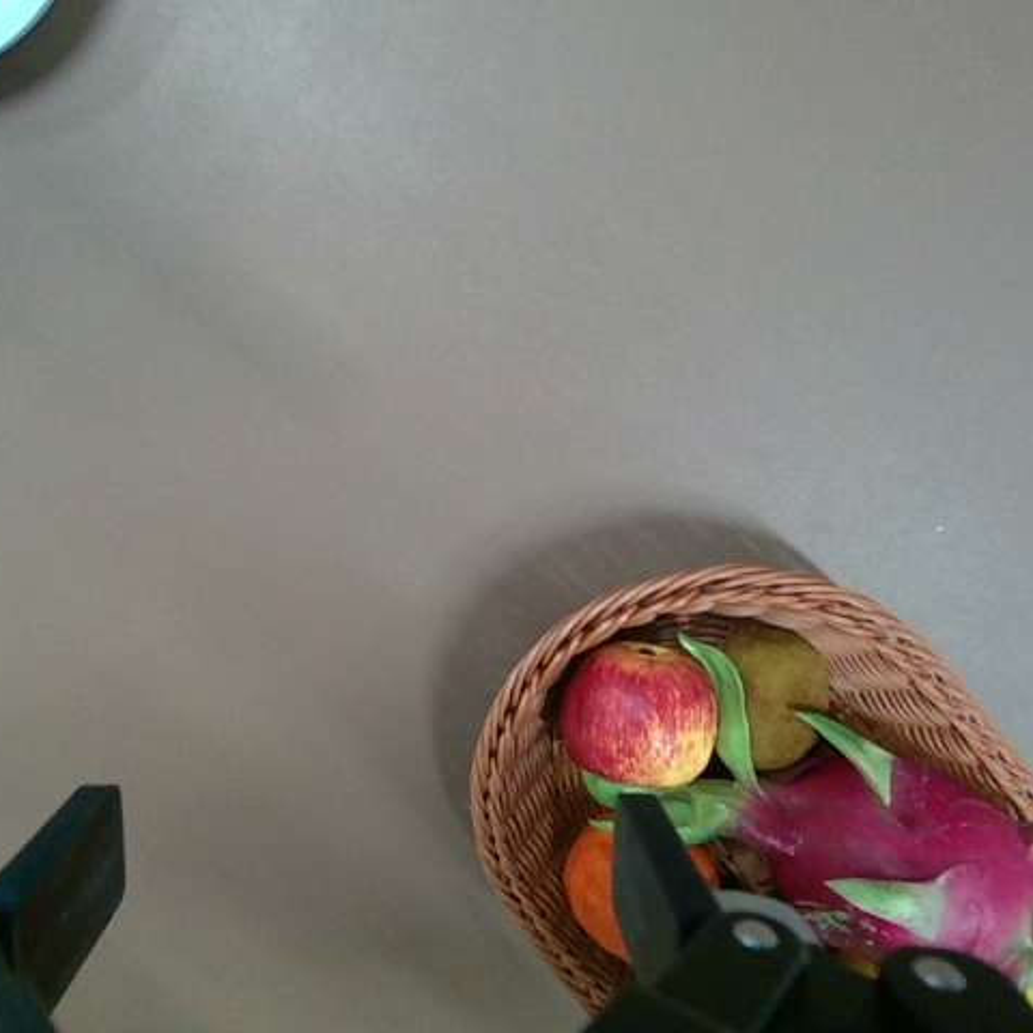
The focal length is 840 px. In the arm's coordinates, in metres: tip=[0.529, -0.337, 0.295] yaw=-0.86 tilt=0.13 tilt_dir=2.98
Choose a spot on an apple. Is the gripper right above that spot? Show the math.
Apple: pixel (638, 719)
Where the gripper would land: (458, 545)
Gap right in the picture ≈ 0.086 m
Gap up in the picture ≈ -0.064 m
Picture right, in the arm's axes = (cos(yaw), sin(yaw)) = (cos(-0.86), sin(-0.86)) = (0.652, -0.758)
Picture up, in the arm's axes = (-sin(yaw), cos(yaw)) = (0.758, 0.652)
Move = gap right * picture right + gap up * picture up = 0.086 * (0.652, -0.758) + (-0.064) * (0.758, 0.652) = (0.008, -0.107) m
New position = tip + move = (0.529, -0.337) + (0.008, -0.107) = (0.537, -0.444) m
Distance to move = sqrt(0.008^2 + (-0.107)^2) = 0.107 m
Lined up (within 0.02 m)? 0.107 >= 0.02, so no
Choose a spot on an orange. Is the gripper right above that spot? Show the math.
Orange: pixel (590, 855)
Where the gripper would land: (458, 545)
Gap right in the picture ≈ 0.070 m
Gap up in the picture ≈ -0.150 m
Picture right, in the arm's axes = (cos(yaw), sin(yaw)) = (cos(-0.86), sin(-0.86)) = (0.652, -0.758)
Picture up, in the arm's axes = (-sin(yaw), cos(yaw)) = (0.758, 0.652)
Move = gap right * picture right + gap up * picture up = 0.070 * (0.652, -0.758) + (-0.150) * (0.758, 0.652) = (-0.068, -0.151) m
New position = tip + move = (0.529, -0.337) + (-0.068, -0.151) = (0.461, -0.488) m
Distance to move = sqrt((-0.068)^2 + (-0.151)^2) = 0.166 m
Lined up (within 0.02 m)? 0.166 >= 0.02, so no
